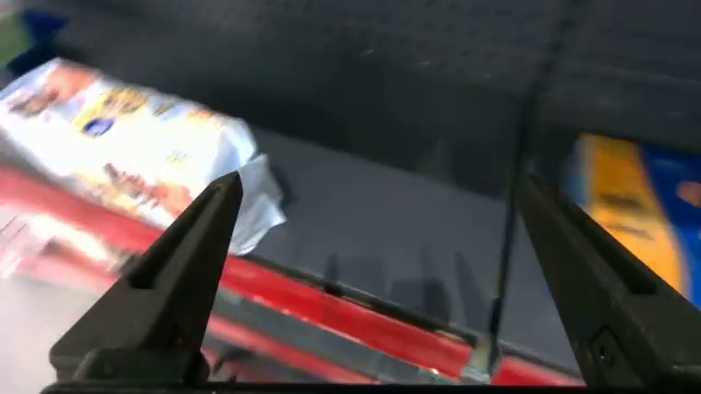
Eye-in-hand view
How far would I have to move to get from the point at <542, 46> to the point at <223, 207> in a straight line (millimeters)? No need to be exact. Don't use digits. Three hundred ninety-three millimetres.
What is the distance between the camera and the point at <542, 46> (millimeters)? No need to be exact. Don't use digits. Three hundred seventy-six millimetres.
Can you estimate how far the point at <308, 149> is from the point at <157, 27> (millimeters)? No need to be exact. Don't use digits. Three hundred fifty-nine millimetres.
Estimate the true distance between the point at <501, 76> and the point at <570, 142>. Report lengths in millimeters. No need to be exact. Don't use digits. One hundred nine millimetres.
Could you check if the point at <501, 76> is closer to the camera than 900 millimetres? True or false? True.
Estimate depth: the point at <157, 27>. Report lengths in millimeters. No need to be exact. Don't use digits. Five hundred forty-one millimetres.
